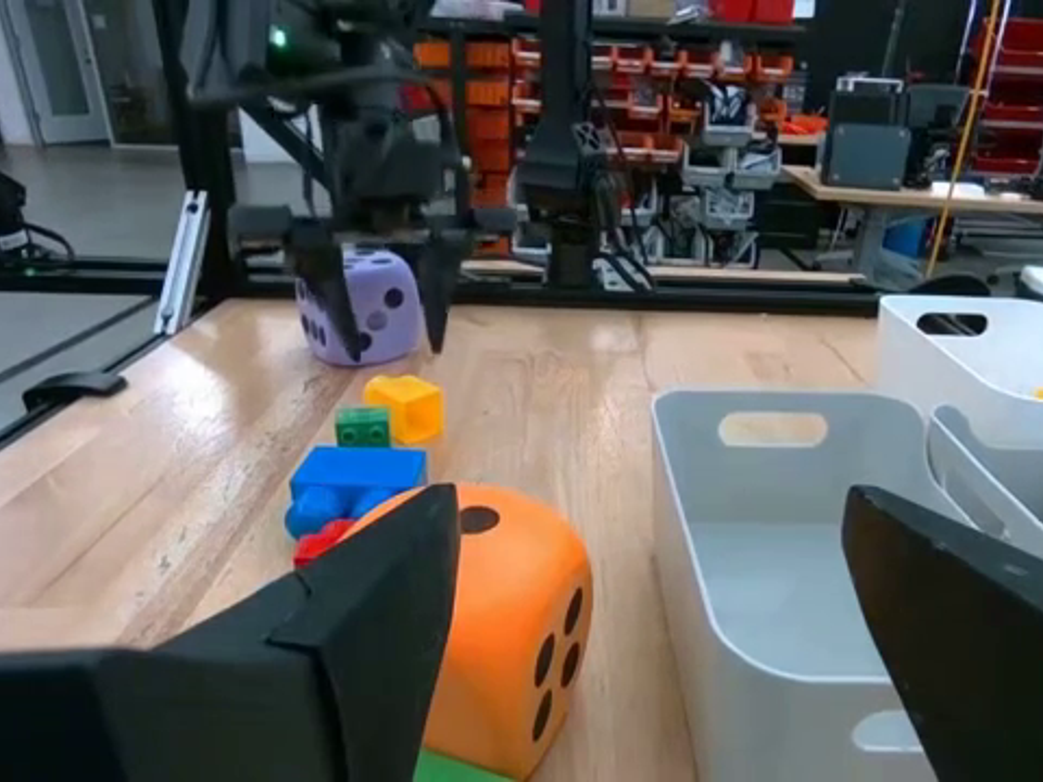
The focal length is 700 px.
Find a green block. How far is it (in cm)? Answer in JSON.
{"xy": [361, 422], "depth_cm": 41.5}
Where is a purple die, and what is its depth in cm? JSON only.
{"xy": [381, 283], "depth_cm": 55.3}
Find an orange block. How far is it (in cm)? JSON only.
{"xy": [522, 615], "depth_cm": 21.8}
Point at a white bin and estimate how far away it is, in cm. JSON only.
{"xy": [950, 376], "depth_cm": 41.8}
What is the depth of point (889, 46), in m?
4.452
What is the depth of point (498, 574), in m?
0.226
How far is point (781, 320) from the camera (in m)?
0.718
